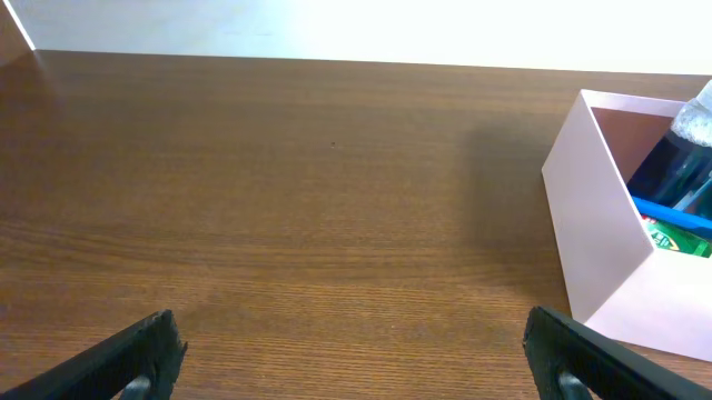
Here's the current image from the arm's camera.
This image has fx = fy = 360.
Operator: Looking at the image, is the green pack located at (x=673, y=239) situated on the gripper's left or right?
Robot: Right.
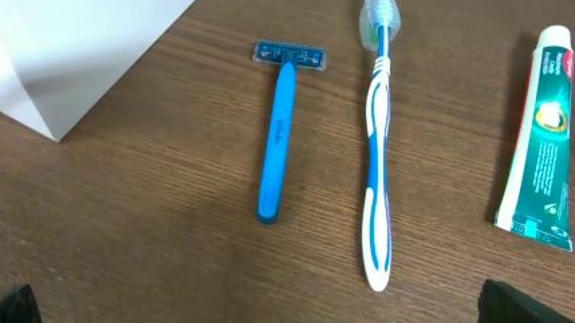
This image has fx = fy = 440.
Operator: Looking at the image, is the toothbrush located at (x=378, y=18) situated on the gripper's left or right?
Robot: Right.
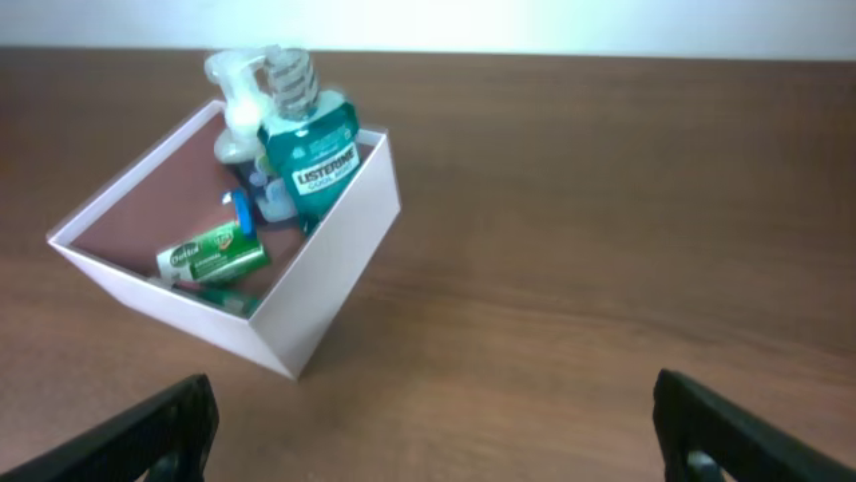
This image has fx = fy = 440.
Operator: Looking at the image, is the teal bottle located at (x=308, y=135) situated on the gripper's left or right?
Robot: Left.
